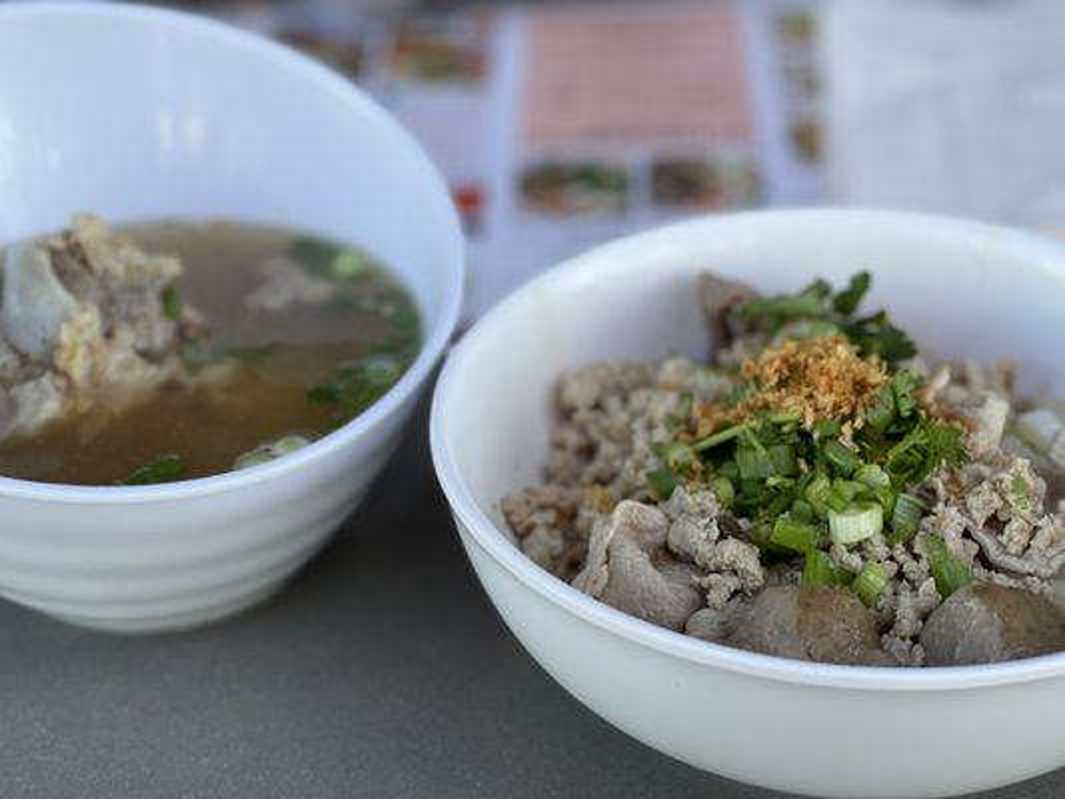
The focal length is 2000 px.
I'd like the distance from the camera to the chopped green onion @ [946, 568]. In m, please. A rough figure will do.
That's 0.41 metres.
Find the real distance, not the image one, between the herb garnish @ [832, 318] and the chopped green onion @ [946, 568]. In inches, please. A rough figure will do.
Around 4 inches.
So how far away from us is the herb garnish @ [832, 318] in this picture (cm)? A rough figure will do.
It's roughly 48 centimetres from the lens.
